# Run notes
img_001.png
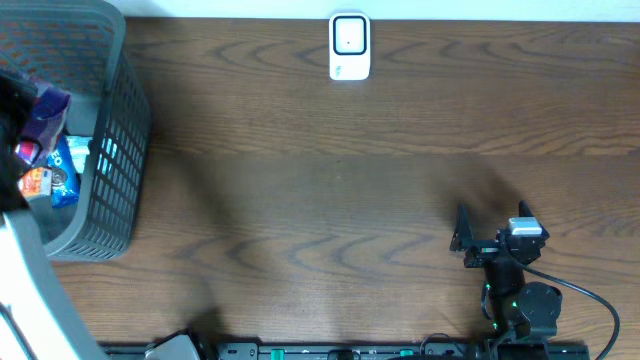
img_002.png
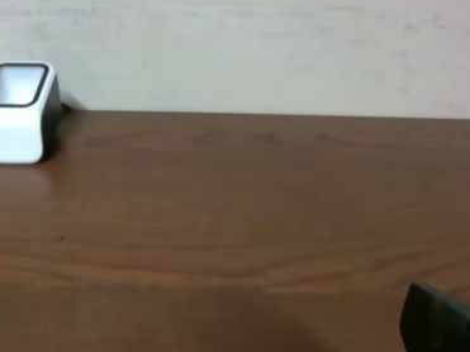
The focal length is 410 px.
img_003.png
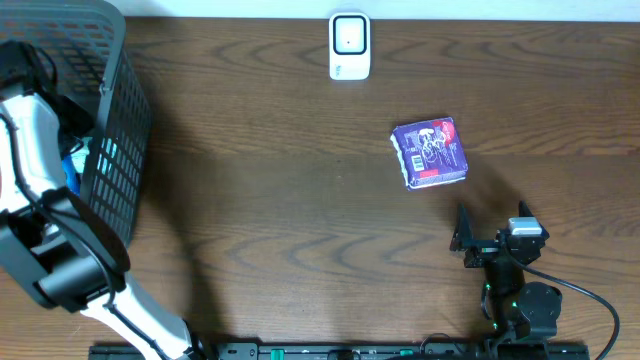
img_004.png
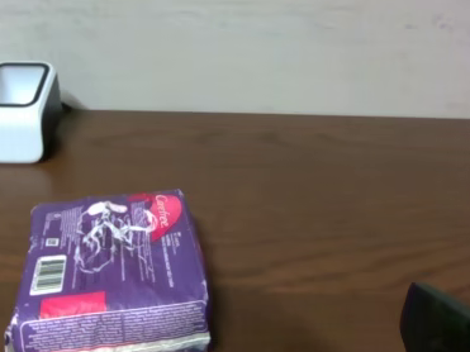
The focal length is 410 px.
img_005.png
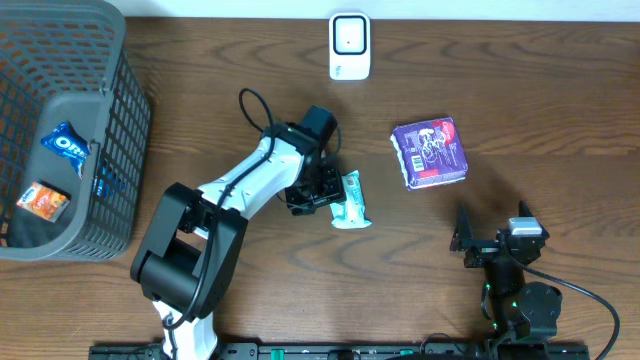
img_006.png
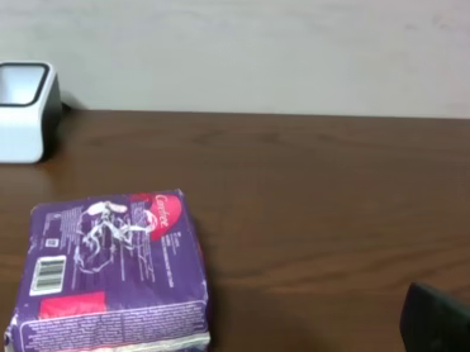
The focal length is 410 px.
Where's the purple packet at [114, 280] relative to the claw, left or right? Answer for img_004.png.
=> left
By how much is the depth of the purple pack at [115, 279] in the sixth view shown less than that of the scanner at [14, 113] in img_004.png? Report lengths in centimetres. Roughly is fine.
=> 21 centimeters
